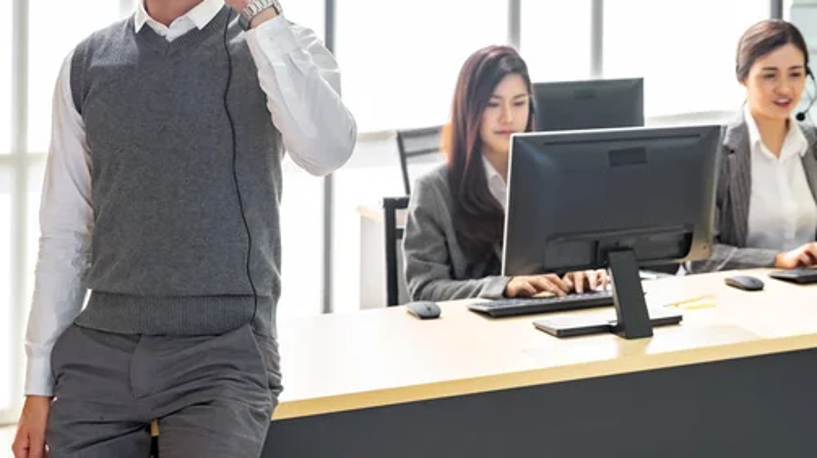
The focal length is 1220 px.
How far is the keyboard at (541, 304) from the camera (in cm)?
284.8
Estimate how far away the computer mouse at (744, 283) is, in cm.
310.7
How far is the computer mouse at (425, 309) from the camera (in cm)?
280.6
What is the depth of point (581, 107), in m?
3.609
